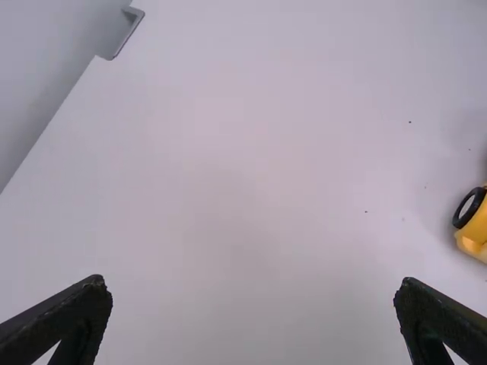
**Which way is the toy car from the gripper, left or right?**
Right.

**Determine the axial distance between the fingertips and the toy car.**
6.9 centimetres.

